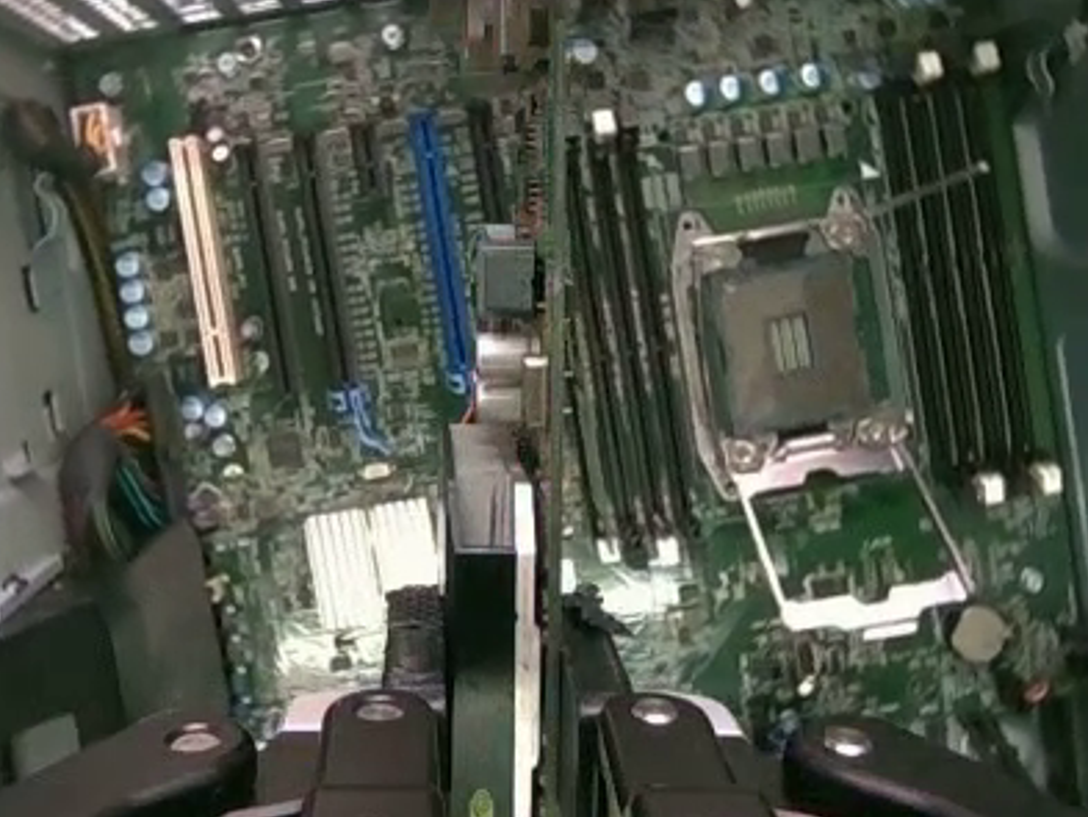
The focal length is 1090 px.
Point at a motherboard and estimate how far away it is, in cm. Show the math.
Position in the image: (790, 106)
Edge pixels: (184, 441), (1028, 283)
Size in the image = sqrt((1028 - 184)^2 + (441 - 283)^2) = 859 px
Real size ≈ 30.2 cm
Depth = focal length * real size / size in the image = 1090 * 30.2 / 859 = 38.3 cm
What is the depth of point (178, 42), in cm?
38.0
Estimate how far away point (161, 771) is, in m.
0.092
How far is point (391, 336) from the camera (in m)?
0.382
